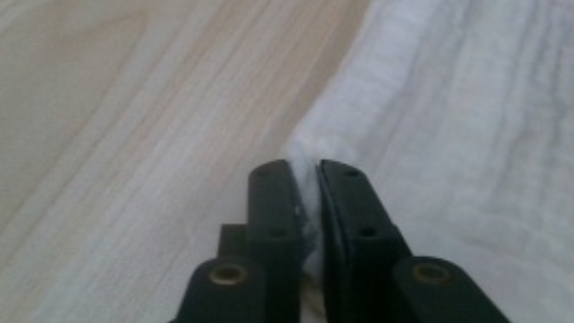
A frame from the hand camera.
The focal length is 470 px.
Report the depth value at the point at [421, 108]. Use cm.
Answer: 14 cm
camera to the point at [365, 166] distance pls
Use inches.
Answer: 5 in
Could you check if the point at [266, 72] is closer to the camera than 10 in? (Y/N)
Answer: Y
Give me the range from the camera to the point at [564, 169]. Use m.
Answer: 0.14 m
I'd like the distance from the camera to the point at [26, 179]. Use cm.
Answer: 11 cm
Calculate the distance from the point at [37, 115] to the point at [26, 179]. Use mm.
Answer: 18 mm
